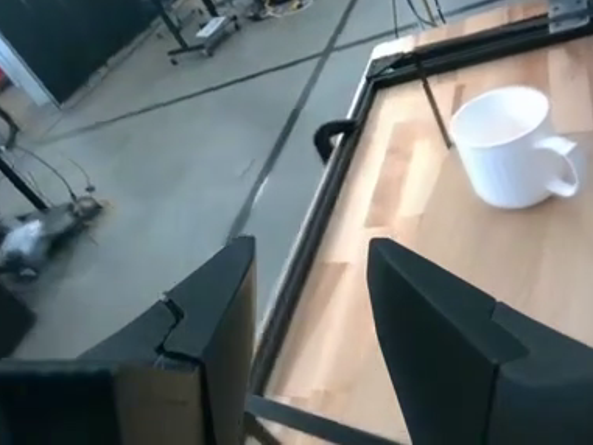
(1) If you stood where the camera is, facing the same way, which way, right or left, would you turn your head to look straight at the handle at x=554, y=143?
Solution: right
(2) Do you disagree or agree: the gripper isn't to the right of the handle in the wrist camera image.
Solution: agree
